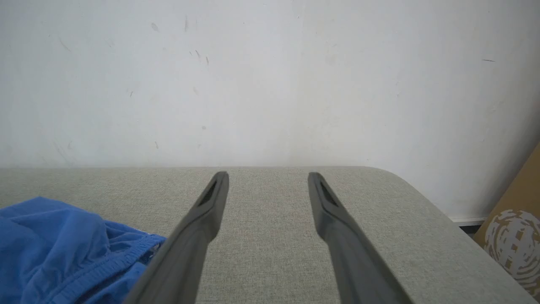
Q1. Find the depth of point (229,71). [inches]
A1. 17.5

Q2. Say how far point (387,274) is from point (210,269). [inches]
A2. 8.0

Q3. Between point (176,27) and point (387,274), which is at greater depth?
A3. point (176,27)

